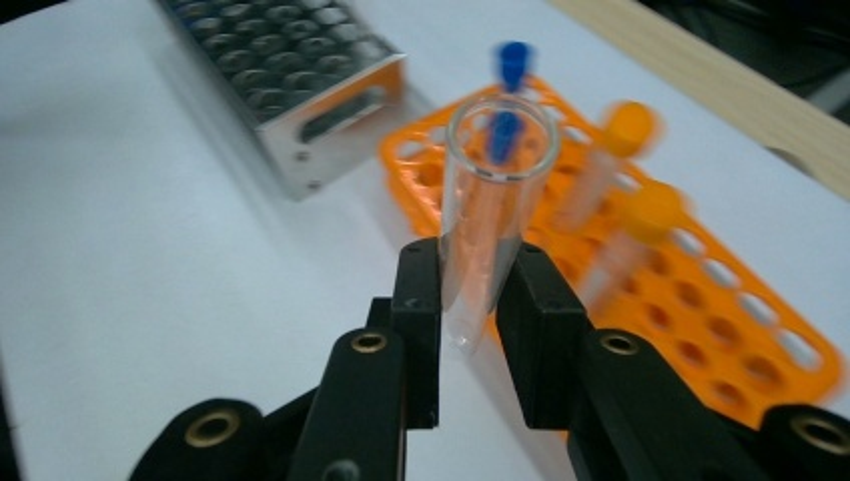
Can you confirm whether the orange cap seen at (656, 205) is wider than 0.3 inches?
yep
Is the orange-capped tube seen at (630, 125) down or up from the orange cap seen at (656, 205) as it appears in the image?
up
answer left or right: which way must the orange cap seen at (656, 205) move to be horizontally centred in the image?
left
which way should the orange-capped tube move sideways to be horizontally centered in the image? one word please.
left
